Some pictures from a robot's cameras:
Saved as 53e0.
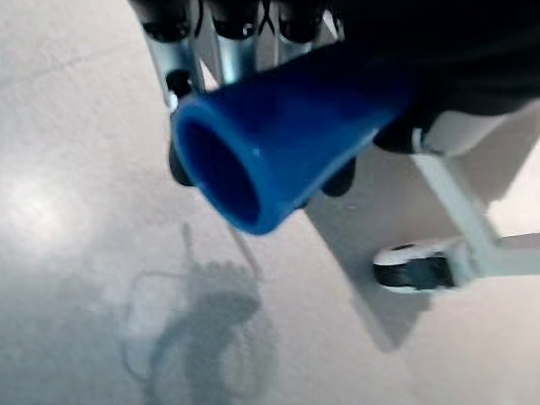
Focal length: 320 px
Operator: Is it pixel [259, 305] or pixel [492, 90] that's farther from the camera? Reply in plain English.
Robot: Pixel [259, 305] sits farther back.
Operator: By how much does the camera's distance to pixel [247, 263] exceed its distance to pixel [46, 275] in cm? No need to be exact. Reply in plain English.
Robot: Approximately 8 centimetres.
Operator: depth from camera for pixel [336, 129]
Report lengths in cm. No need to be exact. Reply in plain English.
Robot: 7 centimetres, roughly.
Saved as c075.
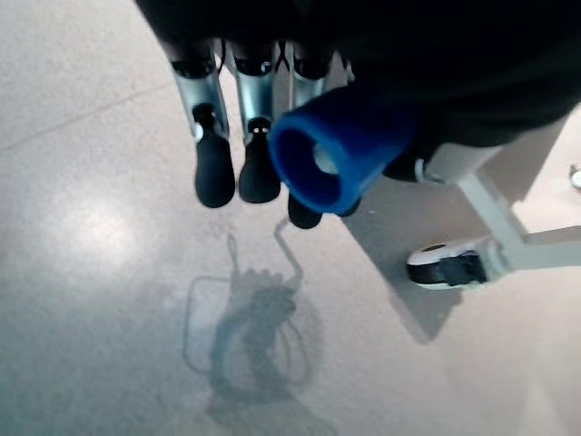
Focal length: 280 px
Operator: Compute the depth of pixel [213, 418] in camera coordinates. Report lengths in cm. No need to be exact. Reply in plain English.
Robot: Somewhere near 36 centimetres.
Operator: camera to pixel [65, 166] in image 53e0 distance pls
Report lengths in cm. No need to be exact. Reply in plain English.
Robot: Estimated at 40 centimetres.
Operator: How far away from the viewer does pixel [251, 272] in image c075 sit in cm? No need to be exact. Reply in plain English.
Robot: Estimated at 42 centimetres.
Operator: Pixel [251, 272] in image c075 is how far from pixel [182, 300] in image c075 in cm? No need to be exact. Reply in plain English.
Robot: Around 10 centimetres, point to point.
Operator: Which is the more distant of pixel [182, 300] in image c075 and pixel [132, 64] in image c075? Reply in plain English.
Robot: pixel [132, 64] in image c075
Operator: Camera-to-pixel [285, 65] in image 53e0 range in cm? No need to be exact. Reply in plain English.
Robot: The camera is 8 centimetres from pixel [285, 65] in image 53e0.
